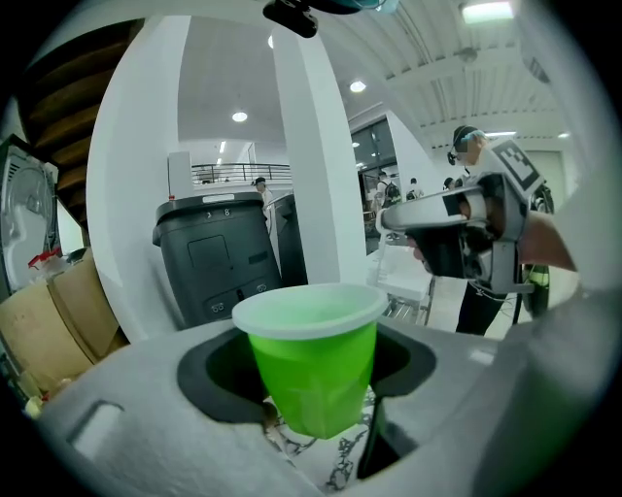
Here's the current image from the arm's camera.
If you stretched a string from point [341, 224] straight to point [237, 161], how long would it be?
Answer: 217.0 inches
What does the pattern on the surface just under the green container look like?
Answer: It is whitish with dark, irregular vein-like lines, a bit like marble.
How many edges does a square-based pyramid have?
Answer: Eight edges.
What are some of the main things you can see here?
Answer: A green cup, dark bins, cardboard, white pillars, a staircase and people.
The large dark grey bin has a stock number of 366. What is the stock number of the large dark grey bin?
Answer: The large dark grey bin's stock number is 366.
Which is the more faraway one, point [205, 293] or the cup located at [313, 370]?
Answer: point [205, 293]
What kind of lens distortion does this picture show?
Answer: Strong fisheye curvature with dark corners.
